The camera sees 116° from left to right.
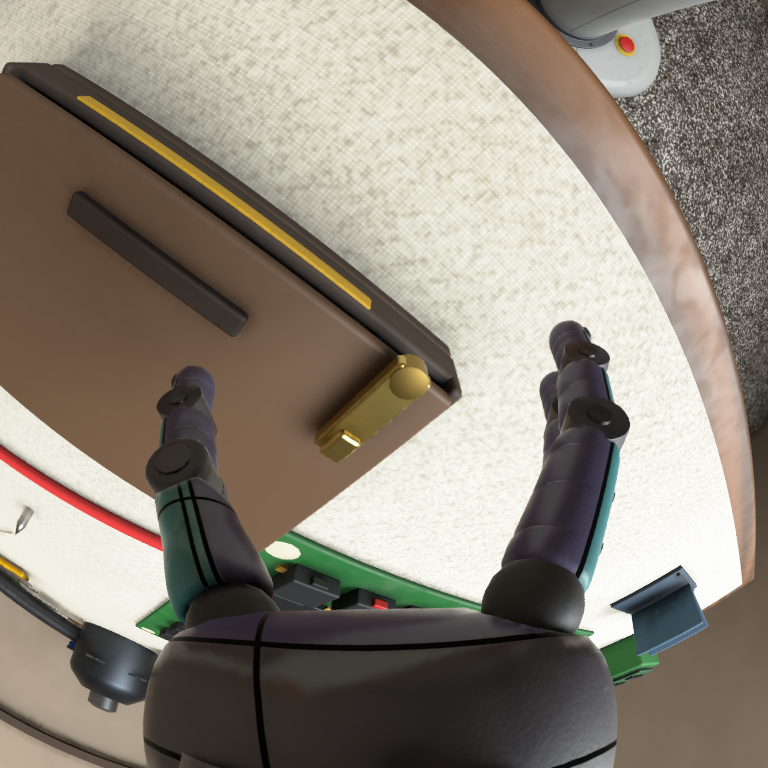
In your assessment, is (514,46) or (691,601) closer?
(514,46)

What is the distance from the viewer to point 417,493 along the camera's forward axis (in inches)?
11.34

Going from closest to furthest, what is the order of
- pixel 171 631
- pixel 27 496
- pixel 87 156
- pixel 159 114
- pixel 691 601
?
1. pixel 87 156
2. pixel 159 114
3. pixel 27 496
4. pixel 691 601
5. pixel 171 631

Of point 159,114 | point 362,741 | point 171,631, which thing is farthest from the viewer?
point 171,631

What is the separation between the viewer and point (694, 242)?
6.72 inches

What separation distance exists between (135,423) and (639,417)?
1.123 feet

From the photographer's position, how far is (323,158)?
154 mm

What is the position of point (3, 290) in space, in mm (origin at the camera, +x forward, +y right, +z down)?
(130, -212, -52)

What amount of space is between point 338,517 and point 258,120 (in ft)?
0.96

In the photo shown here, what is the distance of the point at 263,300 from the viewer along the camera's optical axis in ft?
0.47

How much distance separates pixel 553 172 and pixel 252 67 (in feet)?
0.50

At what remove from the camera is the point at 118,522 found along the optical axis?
325mm

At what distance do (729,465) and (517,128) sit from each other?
41.9 centimetres

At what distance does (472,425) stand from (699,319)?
0.607ft

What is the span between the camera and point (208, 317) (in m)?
0.14

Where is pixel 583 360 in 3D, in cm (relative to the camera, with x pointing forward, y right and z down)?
(7.0, 4.1, -0.5)

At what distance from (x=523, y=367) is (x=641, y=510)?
10.05 inches

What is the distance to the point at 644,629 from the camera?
18.07 inches

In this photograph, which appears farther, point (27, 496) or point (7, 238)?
point (27, 496)

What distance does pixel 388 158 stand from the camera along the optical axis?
0.506 feet

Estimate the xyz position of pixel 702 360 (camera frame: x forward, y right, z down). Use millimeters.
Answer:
(218, 244, -18)

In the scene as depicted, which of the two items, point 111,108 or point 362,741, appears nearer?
point 362,741

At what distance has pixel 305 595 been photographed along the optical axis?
0.34 m
